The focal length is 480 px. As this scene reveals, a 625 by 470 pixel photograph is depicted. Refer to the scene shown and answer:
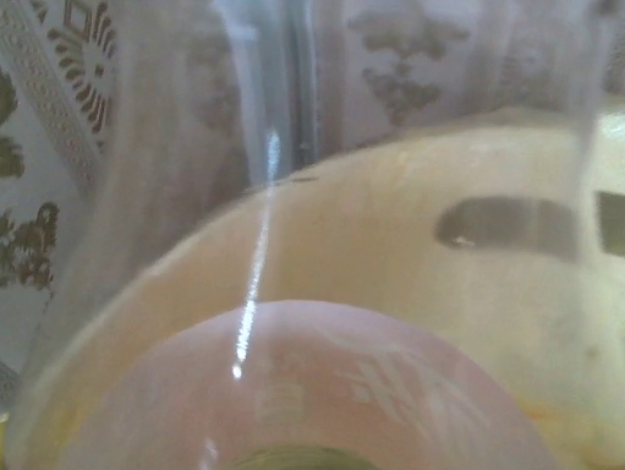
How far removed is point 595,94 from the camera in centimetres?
23.0

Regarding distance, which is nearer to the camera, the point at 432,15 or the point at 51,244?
the point at 51,244

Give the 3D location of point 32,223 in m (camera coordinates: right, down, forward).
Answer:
(-0.122, -0.005, 0.202)

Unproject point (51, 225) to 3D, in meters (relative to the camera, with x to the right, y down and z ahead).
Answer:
(-0.119, -0.004, 0.212)

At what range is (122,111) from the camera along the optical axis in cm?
22.7

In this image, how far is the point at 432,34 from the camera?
0.250 metres

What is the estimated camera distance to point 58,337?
0.234m

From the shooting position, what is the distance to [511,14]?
0.235m

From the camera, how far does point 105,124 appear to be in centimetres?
21.6

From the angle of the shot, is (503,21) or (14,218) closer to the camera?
(14,218)

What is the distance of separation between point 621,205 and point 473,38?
13.1cm

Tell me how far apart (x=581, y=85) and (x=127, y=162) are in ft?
0.741

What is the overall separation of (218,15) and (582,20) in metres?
0.173

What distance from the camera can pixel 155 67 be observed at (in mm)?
236

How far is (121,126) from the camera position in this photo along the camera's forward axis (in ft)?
0.760

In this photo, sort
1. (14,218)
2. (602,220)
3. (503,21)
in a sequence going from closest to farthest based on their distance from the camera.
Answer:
(602,220)
(14,218)
(503,21)

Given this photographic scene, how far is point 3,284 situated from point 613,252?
24.3 centimetres

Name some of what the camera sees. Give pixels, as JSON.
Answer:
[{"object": "pink label", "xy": [317, 404]}]
